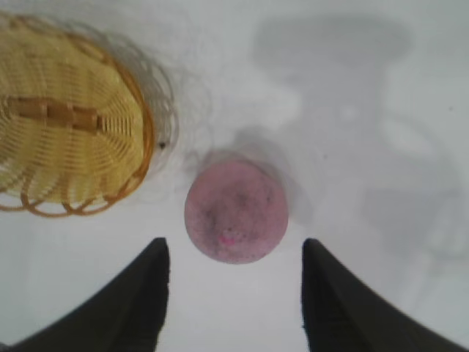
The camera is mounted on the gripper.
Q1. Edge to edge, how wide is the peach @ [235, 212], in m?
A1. about 0.061 metres

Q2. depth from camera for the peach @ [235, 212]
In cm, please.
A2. about 20.4 centimetres

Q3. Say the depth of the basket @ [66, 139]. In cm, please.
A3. about 25.1 centimetres

